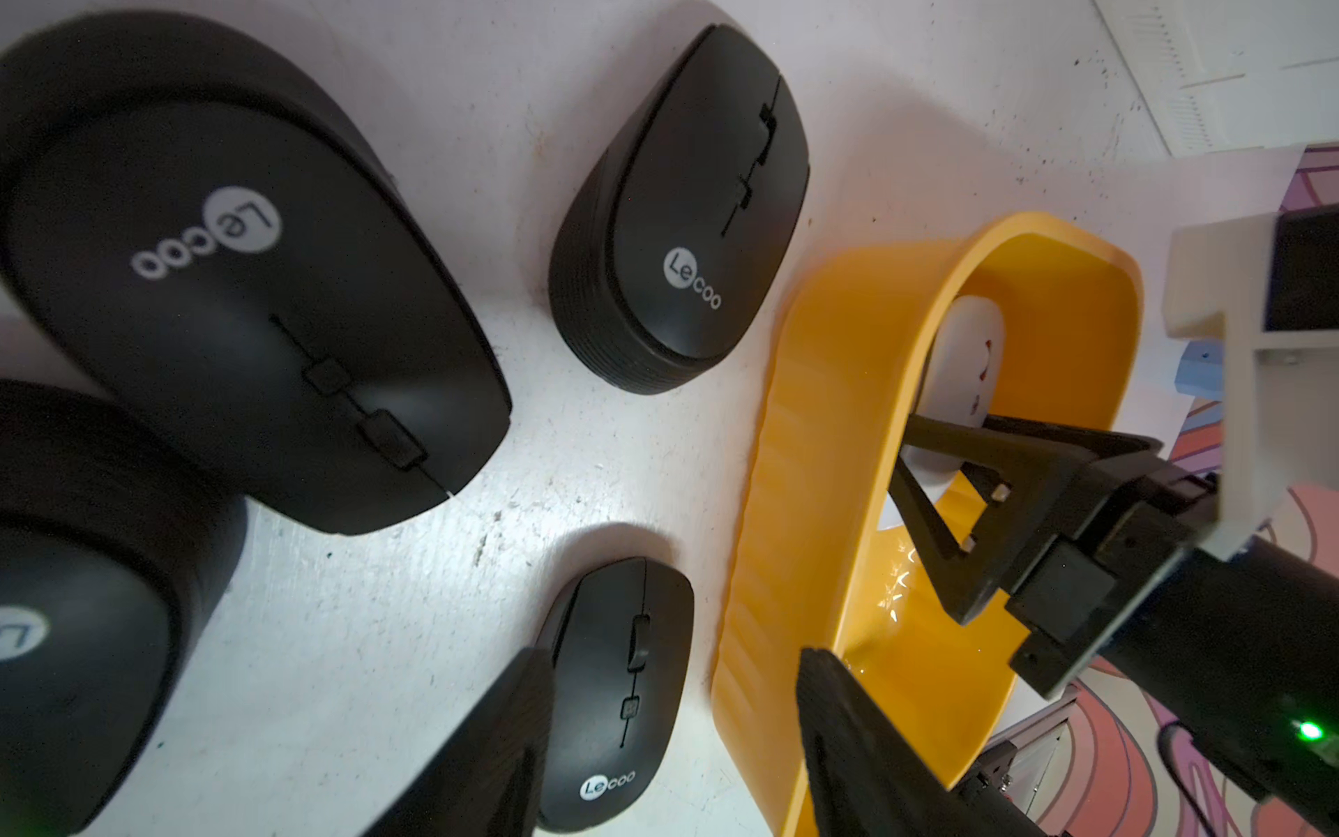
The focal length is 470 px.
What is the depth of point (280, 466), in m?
0.09
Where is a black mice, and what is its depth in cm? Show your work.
Pixel: (676, 231)
Edge pixels: (595, 372), (777, 69)
Apparent size = √((777 - 595)² + (372 - 69)²) = 353 px
True size ≈ 9.8 cm
Depth = focal length × true size / apparent size = 470 × 9.8 / 353 = 13.0 cm
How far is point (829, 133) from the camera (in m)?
0.17
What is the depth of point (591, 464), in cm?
15.7
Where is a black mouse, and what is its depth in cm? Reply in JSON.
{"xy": [220, 259], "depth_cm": 7.7}
